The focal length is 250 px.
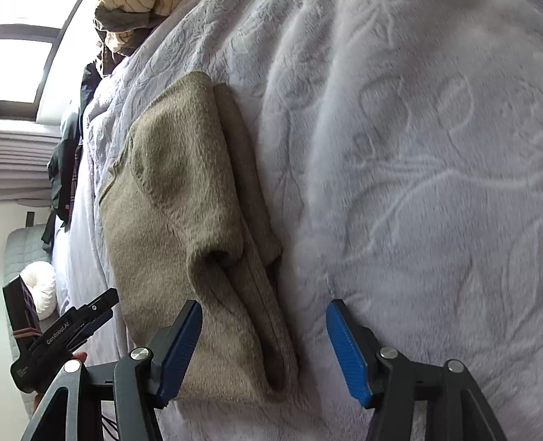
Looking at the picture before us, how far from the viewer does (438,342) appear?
0.259ft

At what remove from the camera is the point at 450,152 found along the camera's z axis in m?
0.081

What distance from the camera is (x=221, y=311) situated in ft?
0.429

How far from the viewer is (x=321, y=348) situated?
0.400 feet

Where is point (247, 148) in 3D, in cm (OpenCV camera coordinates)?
(-1.6, -5.0, 16.7)

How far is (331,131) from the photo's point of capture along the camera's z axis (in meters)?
0.121

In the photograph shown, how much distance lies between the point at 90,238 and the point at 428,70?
0.622m

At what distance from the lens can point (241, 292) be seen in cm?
13.7

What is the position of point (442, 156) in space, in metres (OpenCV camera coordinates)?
(0.072, -0.028, 0.084)

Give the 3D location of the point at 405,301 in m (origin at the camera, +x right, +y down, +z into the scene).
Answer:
(0.060, 0.034, 0.093)

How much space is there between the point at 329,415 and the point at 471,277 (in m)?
0.108

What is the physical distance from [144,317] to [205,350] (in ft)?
0.287

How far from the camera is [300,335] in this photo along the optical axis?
0.434ft

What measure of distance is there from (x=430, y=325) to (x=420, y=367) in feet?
0.085

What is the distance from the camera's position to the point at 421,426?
0.071m

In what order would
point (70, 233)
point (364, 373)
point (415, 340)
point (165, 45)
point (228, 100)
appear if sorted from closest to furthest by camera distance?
1. point (364, 373)
2. point (415, 340)
3. point (228, 100)
4. point (165, 45)
5. point (70, 233)

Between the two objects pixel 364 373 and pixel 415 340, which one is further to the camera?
pixel 415 340

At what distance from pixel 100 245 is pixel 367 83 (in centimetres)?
50.1

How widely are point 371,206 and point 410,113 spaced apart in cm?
4.9

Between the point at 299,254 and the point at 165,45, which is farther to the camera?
the point at 165,45

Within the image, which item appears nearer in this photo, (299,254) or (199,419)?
(299,254)

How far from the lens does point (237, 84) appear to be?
0.177 meters

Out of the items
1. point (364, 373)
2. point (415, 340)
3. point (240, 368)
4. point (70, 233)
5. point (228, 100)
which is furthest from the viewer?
point (70, 233)
